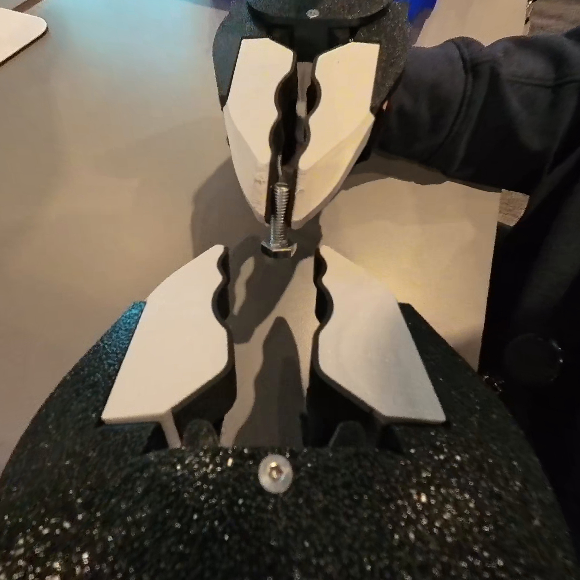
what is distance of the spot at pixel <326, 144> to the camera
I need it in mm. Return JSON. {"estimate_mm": 113}
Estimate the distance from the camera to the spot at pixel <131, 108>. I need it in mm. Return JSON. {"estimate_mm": 268}
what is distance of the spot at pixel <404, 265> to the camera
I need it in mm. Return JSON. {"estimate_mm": 215}
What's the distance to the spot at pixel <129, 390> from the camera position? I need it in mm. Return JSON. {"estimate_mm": 66}
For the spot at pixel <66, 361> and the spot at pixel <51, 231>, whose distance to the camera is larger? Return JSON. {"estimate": "spot at pixel <51, 231>"}
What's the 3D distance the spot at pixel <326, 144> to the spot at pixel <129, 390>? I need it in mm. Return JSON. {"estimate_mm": 106}
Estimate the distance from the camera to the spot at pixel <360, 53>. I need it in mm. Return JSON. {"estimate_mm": 127}
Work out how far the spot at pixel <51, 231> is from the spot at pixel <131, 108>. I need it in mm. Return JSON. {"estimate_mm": 148}
